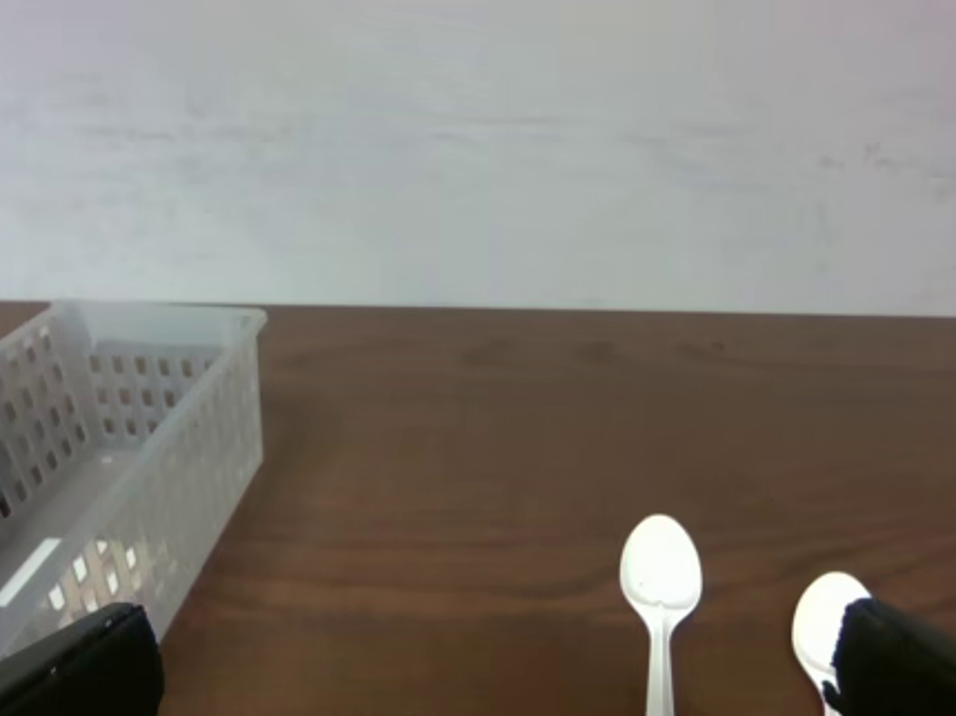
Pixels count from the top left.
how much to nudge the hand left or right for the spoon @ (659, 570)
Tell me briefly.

Probably 3 inches right.

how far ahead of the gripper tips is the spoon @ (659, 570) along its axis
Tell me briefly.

8 inches more.

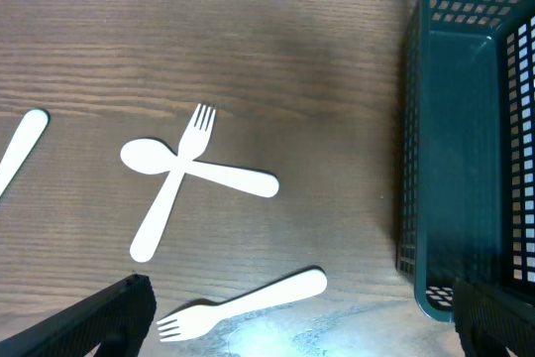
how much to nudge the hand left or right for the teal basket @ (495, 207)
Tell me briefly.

Probably 8 inches right.

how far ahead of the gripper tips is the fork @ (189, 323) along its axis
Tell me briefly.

5 inches more.

